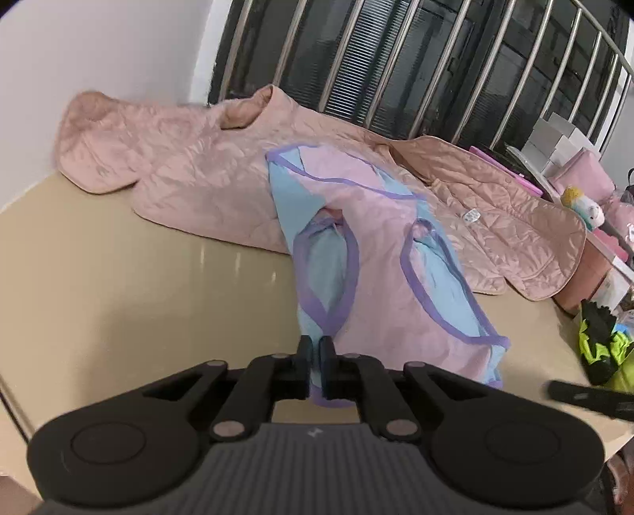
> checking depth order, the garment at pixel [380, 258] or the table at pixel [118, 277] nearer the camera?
the table
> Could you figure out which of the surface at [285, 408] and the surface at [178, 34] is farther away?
the surface at [178, 34]
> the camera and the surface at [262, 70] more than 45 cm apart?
yes
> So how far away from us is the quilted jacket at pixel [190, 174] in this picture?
33.5 cm
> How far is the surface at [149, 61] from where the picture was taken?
43.4 cm
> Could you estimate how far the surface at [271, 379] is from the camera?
8.6 cm
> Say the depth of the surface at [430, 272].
33.3 cm
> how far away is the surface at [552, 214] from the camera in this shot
45.0 cm
